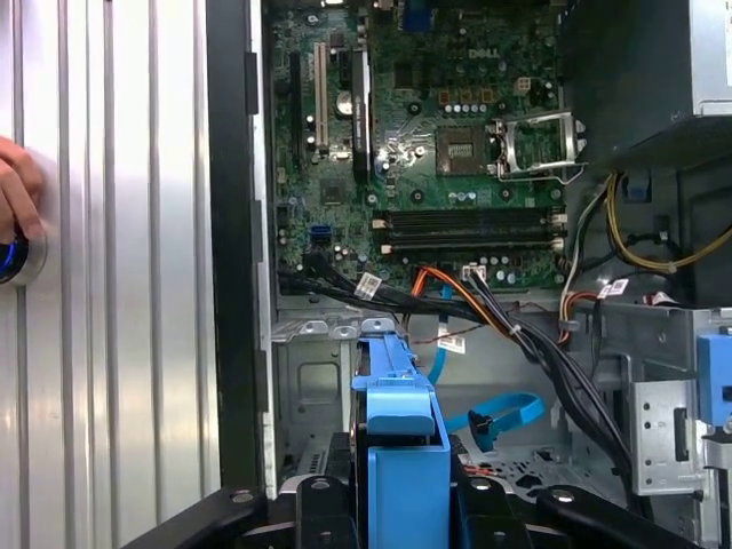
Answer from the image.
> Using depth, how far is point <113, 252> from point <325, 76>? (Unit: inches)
Best guess: 9 in.
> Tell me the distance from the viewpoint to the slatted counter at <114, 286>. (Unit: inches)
Close to 16 in.
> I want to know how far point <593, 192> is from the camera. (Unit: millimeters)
Roughly 393 mm.
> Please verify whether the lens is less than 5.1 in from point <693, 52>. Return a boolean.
False
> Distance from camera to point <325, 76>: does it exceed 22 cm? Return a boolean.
True
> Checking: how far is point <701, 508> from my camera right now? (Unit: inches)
It's about 10 in away.
